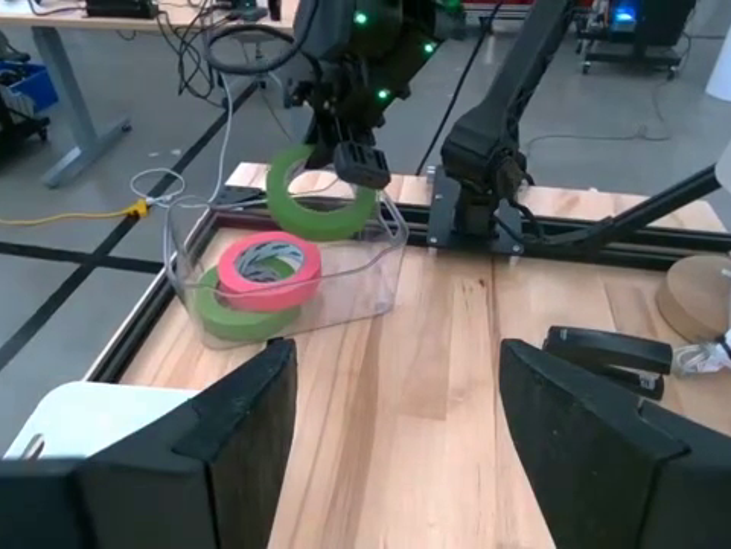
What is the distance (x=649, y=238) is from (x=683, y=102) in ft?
10.835

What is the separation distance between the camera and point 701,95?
3356 mm

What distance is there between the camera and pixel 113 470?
0.039 m

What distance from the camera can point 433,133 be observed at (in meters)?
2.829

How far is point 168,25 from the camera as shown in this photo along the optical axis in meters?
1.780

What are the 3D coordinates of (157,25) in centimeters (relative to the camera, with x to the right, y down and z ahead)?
(-76.3, -91.4, 178.9)

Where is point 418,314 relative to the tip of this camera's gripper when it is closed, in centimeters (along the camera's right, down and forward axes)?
(5.4, 2.8, 47.7)

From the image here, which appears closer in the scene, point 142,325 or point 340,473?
point 340,473

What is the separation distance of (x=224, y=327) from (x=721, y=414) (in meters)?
0.514

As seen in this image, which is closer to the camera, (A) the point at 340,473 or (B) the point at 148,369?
(A) the point at 340,473

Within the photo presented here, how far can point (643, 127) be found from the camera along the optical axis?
3001 mm

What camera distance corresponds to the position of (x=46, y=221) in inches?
86.16

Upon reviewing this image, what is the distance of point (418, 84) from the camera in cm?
337.3

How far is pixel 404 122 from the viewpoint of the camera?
9.630ft

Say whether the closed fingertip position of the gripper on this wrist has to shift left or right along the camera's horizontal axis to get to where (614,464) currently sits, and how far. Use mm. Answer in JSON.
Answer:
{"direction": "right", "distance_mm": 26}

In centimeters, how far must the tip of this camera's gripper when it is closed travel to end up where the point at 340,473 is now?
36.6

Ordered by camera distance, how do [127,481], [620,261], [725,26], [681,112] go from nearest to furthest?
[127,481]
[620,261]
[681,112]
[725,26]

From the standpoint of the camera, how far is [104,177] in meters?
2.480

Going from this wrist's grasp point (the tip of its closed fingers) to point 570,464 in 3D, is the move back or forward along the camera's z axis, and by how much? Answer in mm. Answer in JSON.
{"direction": "back", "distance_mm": 31}

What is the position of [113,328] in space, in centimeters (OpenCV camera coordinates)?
(-87.7, 18.8, 169.0)

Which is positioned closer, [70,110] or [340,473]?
[340,473]

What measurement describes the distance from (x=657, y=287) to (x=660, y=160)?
249.2 centimetres

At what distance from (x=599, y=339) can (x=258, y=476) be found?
1.609 feet

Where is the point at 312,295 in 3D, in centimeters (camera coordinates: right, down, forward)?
(-5.9, 2.3, 55.2)

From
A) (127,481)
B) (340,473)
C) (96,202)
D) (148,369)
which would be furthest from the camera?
(96,202)

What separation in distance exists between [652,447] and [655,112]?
3.733 m

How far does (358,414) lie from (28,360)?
1.571m
